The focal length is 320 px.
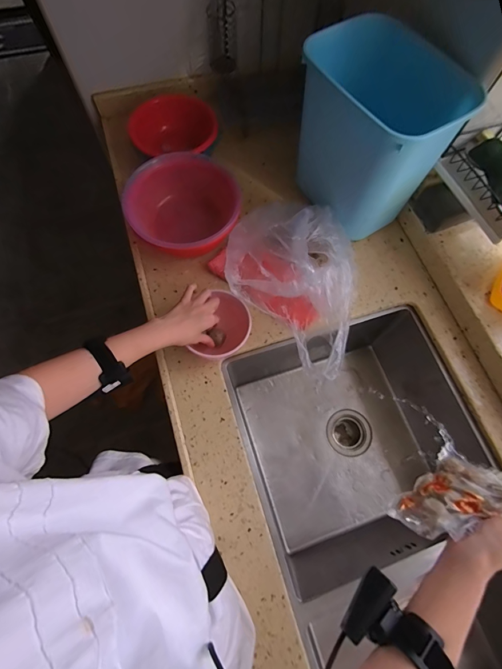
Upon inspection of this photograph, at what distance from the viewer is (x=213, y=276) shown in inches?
26.63

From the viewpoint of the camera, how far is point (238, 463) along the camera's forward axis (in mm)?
551

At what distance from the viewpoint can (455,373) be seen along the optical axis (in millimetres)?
618

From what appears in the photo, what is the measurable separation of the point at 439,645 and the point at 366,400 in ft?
1.814

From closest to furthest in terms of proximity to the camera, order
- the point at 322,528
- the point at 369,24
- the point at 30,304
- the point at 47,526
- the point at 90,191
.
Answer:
1. the point at 47,526
2. the point at 369,24
3. the point at 322,528
4. the point at 30,304
5. the point at 90,191

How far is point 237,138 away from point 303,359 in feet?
1.937

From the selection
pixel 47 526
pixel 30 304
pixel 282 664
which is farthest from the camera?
pixel 30 304

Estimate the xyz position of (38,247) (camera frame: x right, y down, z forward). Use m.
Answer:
(-1.148, -0.471, 1.767)

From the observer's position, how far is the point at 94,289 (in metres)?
1.707

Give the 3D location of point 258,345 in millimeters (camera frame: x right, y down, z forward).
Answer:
(15, 23, 634)

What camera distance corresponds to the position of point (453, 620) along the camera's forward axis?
31.2 centimetres

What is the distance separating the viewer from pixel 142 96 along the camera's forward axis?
31.74 inches

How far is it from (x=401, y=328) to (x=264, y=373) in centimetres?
36.6

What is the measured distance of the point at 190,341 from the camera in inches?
20.25

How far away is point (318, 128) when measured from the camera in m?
0.608

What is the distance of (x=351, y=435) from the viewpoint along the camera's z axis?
85.8cm

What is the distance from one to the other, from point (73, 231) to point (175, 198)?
136.2 cm

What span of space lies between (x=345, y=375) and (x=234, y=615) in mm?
566

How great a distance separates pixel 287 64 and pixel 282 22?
7.2cm

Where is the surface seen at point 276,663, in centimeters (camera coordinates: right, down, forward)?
(3.6, 47.0, 45.9)

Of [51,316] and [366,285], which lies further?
[51,316]

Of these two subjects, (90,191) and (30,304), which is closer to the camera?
(30,304)

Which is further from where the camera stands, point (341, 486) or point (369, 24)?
point (341, 486)
